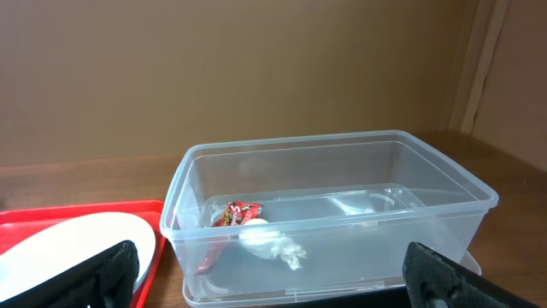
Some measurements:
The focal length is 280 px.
### Guess how far point (97, 189) is from the lens. Measure in metres. Digits only.
0.487

### Out of point (435, 194) and point (189, 245), which one is the farther away?
point (435, 194)

### How far off is point (138, 286) from whoever took this picture (metres)? Digits only.
0.288

### Depth of point (255, 201) from the viewer (metres)? Digits only.
0.422

